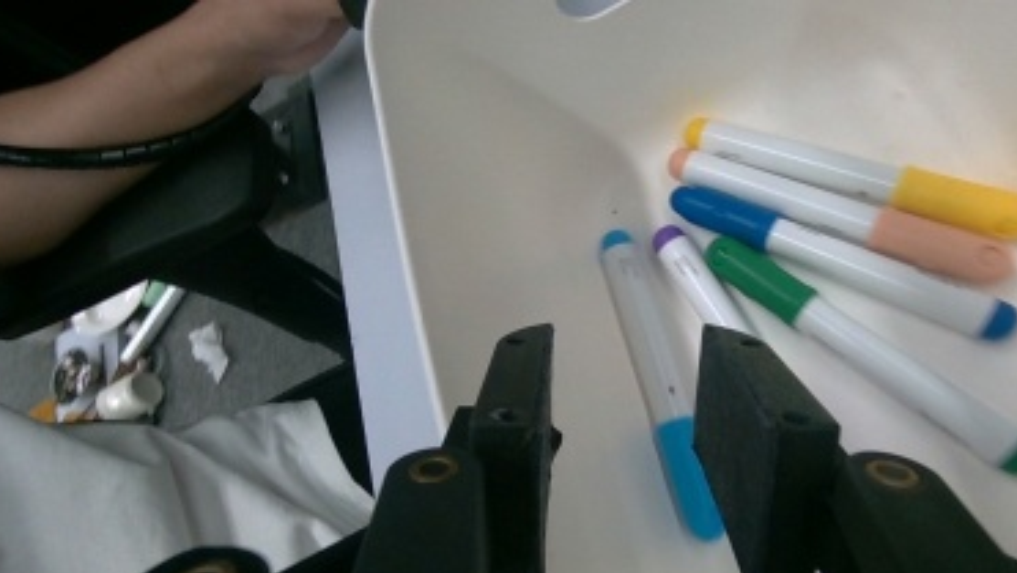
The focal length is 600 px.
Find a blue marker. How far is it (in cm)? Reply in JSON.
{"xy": [620, 259], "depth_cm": 25.4}
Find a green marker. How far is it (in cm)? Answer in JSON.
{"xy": [993, 437], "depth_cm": 19.8}
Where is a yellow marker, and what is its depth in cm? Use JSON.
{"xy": [958, 201], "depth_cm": 21.1}
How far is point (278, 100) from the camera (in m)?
1.410
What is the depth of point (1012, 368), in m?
0.206
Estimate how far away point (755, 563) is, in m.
0.079
